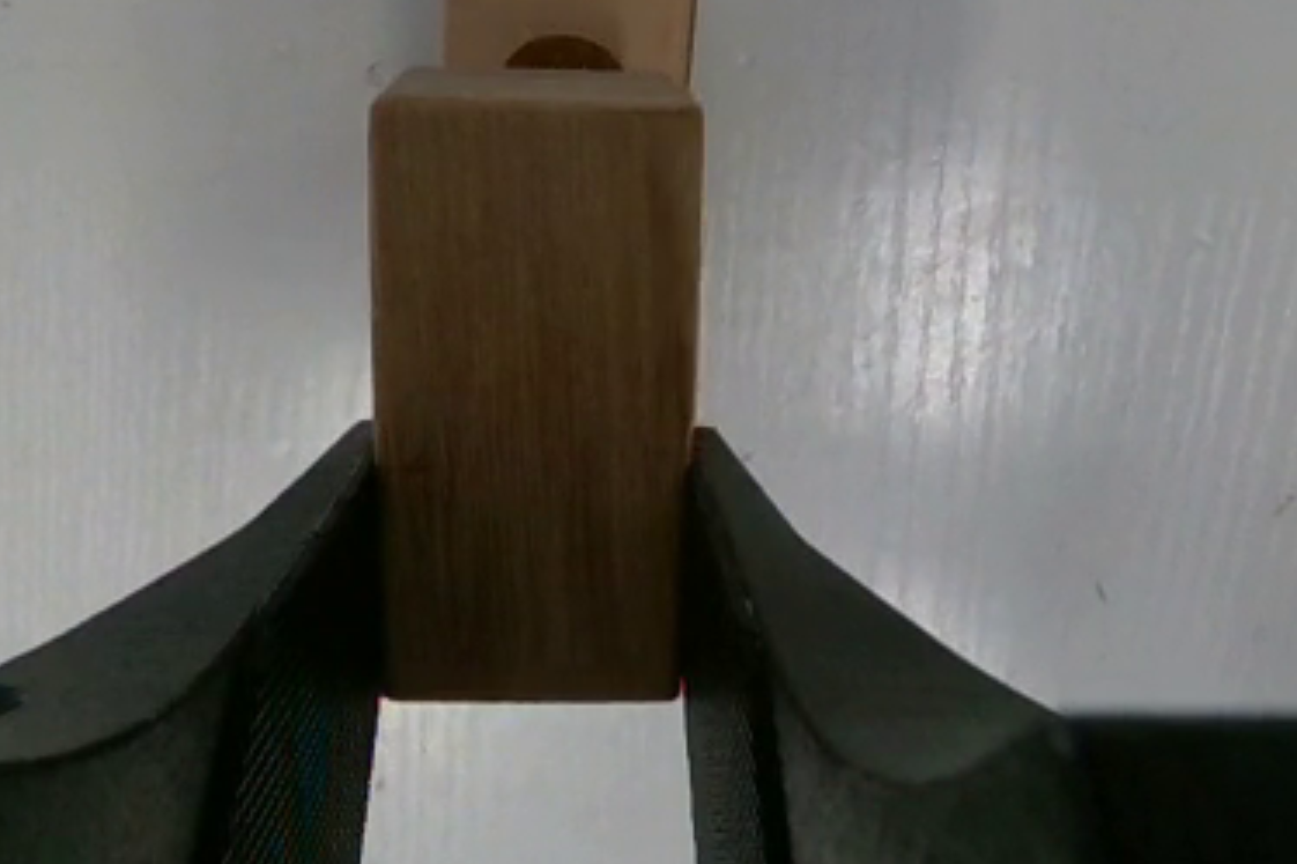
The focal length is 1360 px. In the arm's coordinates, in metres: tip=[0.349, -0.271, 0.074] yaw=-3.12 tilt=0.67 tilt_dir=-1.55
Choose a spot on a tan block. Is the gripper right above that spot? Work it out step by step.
Tan block: at (535, 359)
Going straight down, the gripper lands at: (537, 451)
Gap right in the image: about 0.000 m
Gap up in the image: about 0.017 m
Image right, in the arm's axes = (cos(yaw), sin(yaw)) = (cos(-3.12), sin(-3.12)) = (-1.000, -0.022)
Image up, in the arm's axes = (-sin(yaw), cos(yaw)) = (0.022, -1.000)
Move = gap right * image right + gap up * image up = 0.000 * (-1.000, -0.022) + 0.017 * (0.022, -1.000) = (0.000, -0.017) m
Goal = tip + move = (0.349, -0.271) + (0.000, -0.017) = (0.349, -0.288) m
Distance to move = sqrt(0.000^2 + (-0.017)^2) = 0.017 m
Lined up (within 0.02 m)? 0.017 < 0.02, so yes
